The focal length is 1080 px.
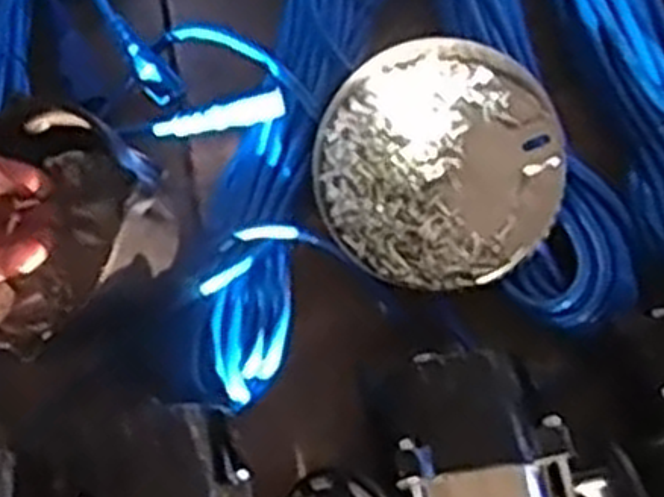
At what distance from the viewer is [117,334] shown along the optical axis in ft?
1.948

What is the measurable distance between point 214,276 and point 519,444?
182 millimetres

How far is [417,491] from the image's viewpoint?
503 millimetres

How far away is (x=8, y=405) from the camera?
0.597m

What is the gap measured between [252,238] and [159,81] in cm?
12.9

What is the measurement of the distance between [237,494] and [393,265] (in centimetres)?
15.9

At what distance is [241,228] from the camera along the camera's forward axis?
0.605 meters

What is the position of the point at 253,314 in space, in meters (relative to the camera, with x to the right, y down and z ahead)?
(-0.042, 0.036, 0.583)

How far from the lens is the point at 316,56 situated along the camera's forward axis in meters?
0.658

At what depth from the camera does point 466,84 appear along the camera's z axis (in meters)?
0.614

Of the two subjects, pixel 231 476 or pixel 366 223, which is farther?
pixel 366 223

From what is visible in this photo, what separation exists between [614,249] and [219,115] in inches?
9.24

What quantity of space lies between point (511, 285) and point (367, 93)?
134 millimetres

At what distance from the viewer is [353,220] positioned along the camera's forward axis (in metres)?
0.603

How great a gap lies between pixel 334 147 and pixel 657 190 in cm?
18.4

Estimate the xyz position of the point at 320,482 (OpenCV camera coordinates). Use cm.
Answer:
(-0.6, 11.6, 53.8)

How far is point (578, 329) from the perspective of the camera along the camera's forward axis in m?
0.588

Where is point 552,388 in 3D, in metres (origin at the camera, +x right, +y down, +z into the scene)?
(0.125, 0.080, 0.621)

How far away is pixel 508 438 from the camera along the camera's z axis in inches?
20.35
